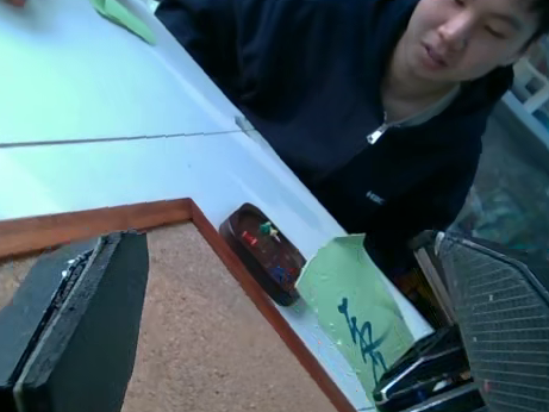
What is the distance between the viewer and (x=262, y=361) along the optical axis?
0.282 metres

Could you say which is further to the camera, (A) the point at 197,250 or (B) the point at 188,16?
(B) the point at 188,16

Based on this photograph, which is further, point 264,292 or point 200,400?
point 264,292

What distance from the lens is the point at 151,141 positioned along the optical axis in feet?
1.335

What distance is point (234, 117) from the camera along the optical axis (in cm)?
68.4

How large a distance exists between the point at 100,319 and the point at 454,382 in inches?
5.09

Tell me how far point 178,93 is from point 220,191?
0.173 meters

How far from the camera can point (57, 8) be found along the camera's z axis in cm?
45.1

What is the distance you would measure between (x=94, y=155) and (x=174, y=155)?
0.363ft

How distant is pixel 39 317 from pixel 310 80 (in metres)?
0.719

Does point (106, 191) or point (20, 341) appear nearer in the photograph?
point (20, 341)

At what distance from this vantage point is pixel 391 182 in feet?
2.436

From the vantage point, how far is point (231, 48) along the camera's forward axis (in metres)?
0.766

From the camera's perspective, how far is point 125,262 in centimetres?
8.6

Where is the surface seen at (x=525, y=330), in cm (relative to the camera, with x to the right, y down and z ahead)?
(4.0, 2.0, 7.7)

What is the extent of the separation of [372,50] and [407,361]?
639mm

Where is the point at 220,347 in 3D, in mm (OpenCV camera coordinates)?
(-30, 80, 260)

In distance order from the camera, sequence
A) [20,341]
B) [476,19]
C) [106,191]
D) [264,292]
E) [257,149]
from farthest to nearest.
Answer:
[257,149], [476,19], [264,292], [106,191], [20,341]

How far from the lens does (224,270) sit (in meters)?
0.324

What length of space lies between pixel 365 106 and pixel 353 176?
110mm

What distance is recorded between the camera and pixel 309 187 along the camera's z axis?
2.455ft

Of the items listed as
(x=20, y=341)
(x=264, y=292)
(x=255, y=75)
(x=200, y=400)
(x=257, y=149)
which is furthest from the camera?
(x=255, y=75)

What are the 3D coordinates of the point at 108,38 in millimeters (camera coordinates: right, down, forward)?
(-182, -185, 503)
